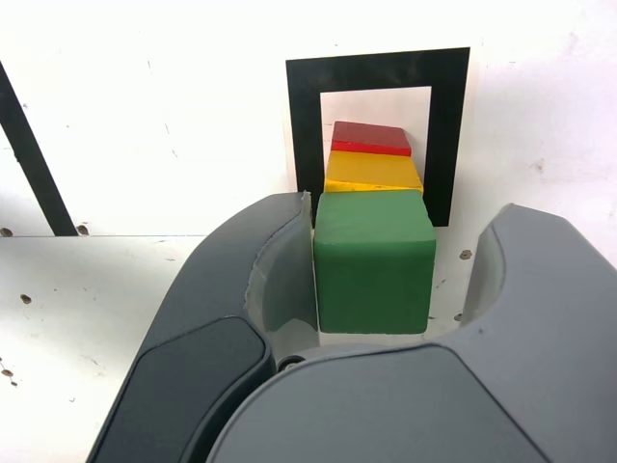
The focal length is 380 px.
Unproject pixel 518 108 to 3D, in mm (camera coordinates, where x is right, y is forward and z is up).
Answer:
(118, 206, 68)

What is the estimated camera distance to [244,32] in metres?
0.201

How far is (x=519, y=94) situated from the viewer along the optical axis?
7.98 inches

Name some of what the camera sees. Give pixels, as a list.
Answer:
- solid green cube (374, 262)

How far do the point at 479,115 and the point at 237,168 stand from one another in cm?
14.7

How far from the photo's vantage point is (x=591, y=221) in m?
0.234

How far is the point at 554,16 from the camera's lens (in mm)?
184

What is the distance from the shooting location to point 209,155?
238 mm

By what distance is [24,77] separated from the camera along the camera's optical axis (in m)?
0.226

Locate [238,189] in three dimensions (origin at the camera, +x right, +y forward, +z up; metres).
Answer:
(-0.044, 0.248, 0.028)

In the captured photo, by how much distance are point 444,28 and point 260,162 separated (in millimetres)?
125

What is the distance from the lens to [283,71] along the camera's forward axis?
0.687 ft

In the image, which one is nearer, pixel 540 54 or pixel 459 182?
pixel 540 54

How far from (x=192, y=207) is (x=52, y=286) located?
15.5 cm

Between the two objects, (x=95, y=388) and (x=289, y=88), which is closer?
(x=289, y=88)

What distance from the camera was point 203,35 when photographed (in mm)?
204

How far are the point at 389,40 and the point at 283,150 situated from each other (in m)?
0.084
